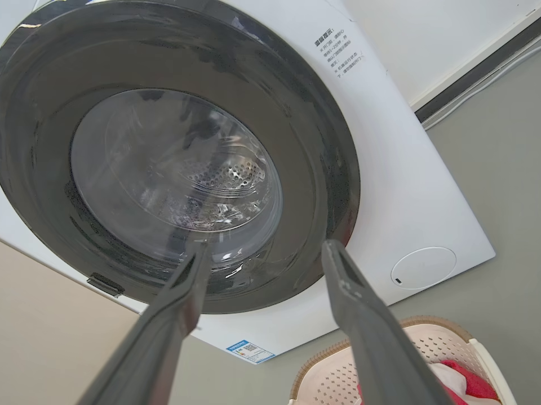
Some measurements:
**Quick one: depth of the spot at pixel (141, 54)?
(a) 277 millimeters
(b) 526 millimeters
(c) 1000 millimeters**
(a) 277 millimeters

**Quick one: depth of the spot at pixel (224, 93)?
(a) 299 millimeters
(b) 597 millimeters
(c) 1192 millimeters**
(a) 299 millimeters

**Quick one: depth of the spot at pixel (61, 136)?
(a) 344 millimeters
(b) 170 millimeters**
(a) 344 millimeters

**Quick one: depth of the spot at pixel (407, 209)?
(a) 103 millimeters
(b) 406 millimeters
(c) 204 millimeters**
(b) 406 millimeters

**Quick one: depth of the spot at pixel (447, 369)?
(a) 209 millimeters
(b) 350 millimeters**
(b) 350 millimeters

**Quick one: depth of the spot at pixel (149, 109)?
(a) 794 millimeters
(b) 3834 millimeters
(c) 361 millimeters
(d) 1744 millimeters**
(c) 361 millimeters

